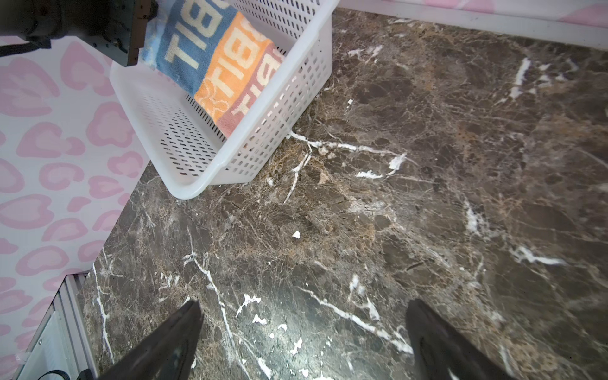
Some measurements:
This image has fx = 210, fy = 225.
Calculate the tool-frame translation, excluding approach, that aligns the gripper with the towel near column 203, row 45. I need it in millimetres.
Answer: left: 124 mm / up: 121 mm
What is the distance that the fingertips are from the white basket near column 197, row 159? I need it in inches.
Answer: 10 in
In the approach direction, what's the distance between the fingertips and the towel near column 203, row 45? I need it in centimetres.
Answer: 26 cm
